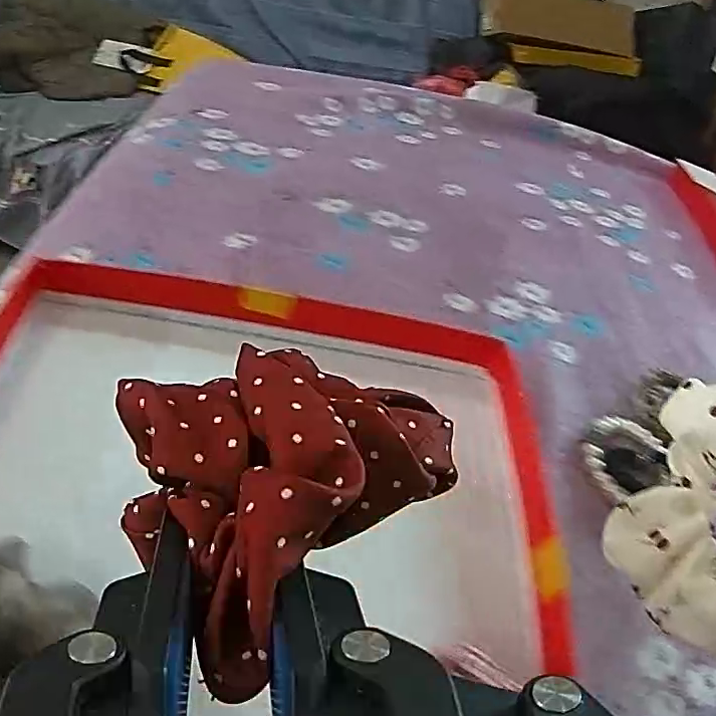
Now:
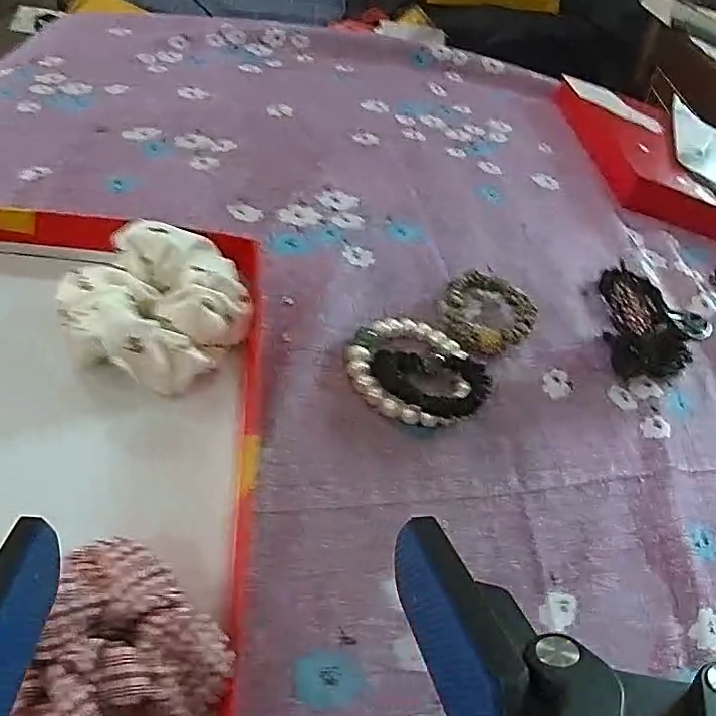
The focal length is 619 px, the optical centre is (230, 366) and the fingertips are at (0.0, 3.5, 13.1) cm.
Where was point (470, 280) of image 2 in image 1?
[659, 378]
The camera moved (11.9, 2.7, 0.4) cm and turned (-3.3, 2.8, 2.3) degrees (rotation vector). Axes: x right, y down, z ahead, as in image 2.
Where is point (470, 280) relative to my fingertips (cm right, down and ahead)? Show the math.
In image 1: (659, 378)
Lens distortion: too large to triangulate
Depth ≈ 33.7 cm
Right of the camera ≈ 13.9 cm
Down from the camera ≈ -5.0 cm
Offset = (right, down, depth) - fingertips = (13.9, -5.0, 33.7) - (0.0, 3.5, 13.1) = (13.9, -8.5, 20.6) cm
Would the fingertips close on that exact spot? no
